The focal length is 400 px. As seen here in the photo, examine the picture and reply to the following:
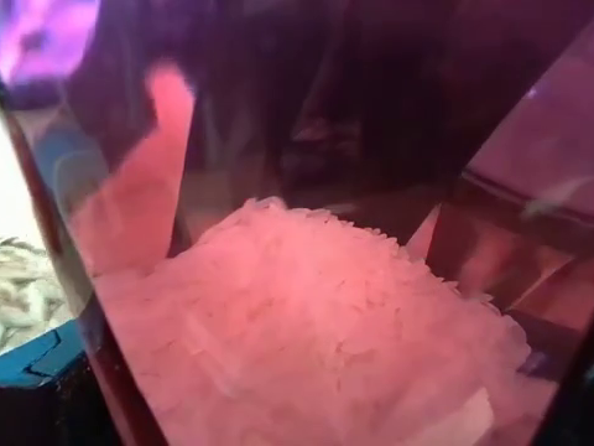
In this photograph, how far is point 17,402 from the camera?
1.96 inches

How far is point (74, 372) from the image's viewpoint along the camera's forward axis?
62 millimetres

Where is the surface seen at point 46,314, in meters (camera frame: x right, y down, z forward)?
(-0.137, 0.050, 0.207)

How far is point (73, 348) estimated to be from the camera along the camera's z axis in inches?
2.57

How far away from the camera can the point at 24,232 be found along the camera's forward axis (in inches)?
10.64

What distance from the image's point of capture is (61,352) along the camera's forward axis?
0.063 meters

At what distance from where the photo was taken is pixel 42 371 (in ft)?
0.189

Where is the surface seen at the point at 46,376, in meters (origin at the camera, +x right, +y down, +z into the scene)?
(-0.037, 0.023, 0.056)

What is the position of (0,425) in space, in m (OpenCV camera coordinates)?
(-0.037, 0.025, 0.047)

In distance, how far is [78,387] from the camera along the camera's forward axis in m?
0.063

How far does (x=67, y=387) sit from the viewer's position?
0.060 m

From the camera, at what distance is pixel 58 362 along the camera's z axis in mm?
61
